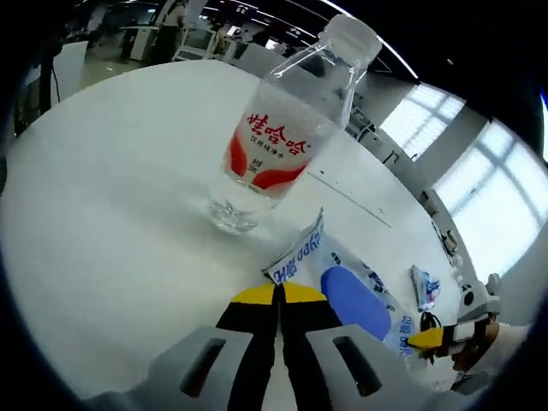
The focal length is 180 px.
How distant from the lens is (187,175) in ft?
0.546

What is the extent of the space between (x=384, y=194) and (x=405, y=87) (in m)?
4.894

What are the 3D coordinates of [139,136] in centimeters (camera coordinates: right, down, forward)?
(-16.6, -7.9, 15.6)

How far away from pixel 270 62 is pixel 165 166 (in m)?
0.864

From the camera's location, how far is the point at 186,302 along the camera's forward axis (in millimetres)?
99

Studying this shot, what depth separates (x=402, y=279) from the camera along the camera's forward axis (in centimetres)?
26.7

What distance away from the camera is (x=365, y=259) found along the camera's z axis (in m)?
0.240

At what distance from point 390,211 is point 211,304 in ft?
1.618

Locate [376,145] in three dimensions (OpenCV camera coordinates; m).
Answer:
(1.788, -1.061, 2.883)

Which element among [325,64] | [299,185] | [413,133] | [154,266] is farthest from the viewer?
[413,133]

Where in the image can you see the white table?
(111,223)

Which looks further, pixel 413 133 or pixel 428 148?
pixel 413 133

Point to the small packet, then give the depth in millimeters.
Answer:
(424, 287), 247 millimeters

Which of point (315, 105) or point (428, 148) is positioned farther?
point (428, 148)

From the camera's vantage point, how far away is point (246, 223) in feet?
0.468

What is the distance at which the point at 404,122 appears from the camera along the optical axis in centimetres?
296.4

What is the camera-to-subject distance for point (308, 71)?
0.228 feet

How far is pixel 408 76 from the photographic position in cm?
292.4

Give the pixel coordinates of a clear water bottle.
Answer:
(274, 141)

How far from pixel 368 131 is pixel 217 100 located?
10.441 ft
